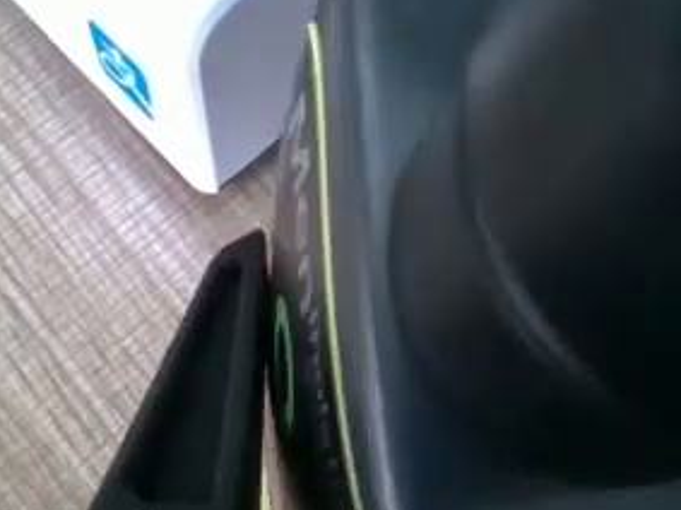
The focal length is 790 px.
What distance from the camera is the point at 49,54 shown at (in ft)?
0.59

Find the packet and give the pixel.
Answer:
(374, 184)

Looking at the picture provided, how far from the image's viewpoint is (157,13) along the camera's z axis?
0.411ft

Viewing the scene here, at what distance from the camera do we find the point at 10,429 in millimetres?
153

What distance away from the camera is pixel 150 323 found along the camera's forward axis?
0.529 feet

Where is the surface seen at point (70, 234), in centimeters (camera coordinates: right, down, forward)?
(-5.7, -0.4, 16.7)

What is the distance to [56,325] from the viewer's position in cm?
16.1

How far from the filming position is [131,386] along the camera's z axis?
6.18 inches

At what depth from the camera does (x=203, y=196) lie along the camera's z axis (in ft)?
0.56

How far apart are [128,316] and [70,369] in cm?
1.6

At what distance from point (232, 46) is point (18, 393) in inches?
3.22

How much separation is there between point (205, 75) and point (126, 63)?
0.02m

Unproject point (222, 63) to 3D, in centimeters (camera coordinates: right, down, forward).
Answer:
(-1.9, -3.2, 13.2)

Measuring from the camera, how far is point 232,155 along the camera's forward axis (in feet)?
0.51

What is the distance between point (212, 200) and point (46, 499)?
0.07m
